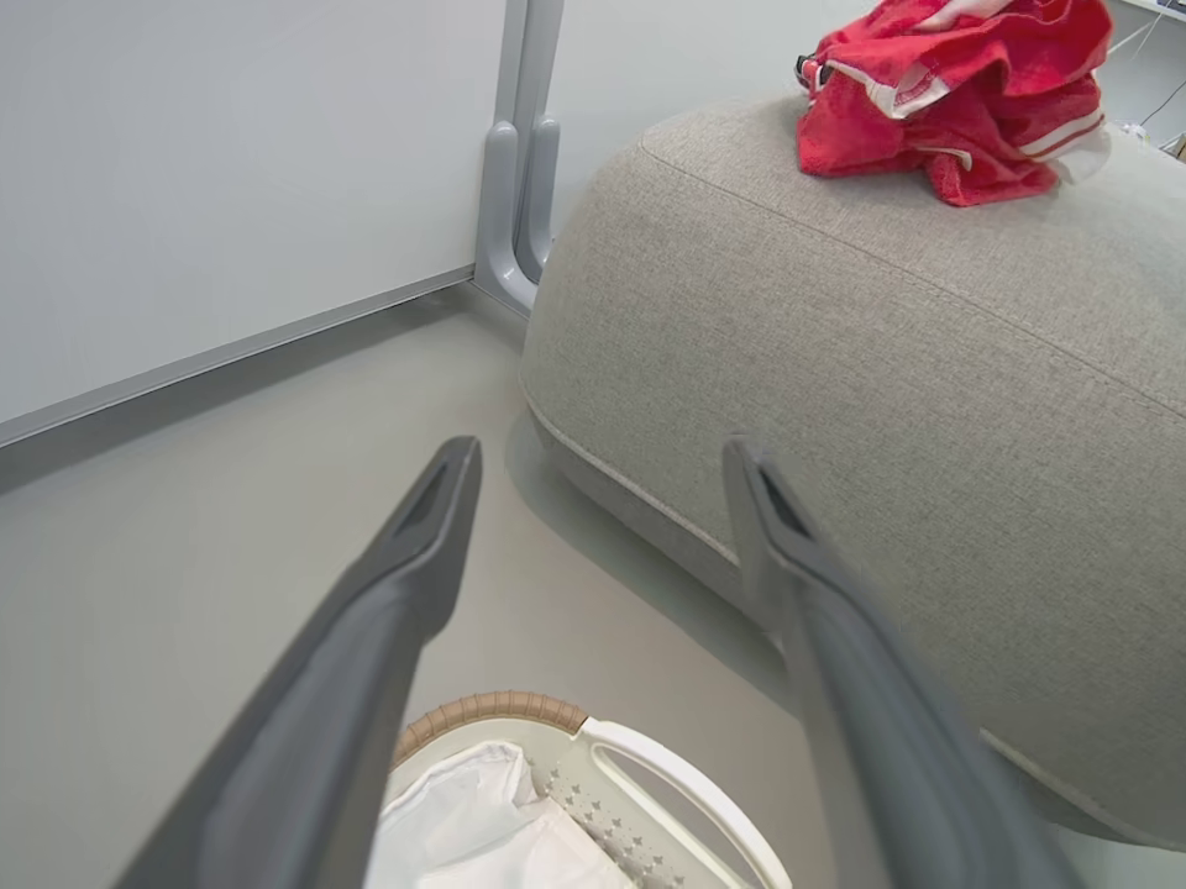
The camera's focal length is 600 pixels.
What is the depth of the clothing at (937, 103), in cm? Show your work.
Physical size ≈ 15.1 cm
Edges: (809, 103), (1100, 103)
Size in pixels = 1100 - 809 = 291 px
Depth = focal length · physical size / size in pixels = 600 · 15.1 / 291 = 31.1 cm
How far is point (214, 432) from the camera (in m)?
0.539
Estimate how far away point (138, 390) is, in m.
0.472
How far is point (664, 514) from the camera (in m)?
0.439
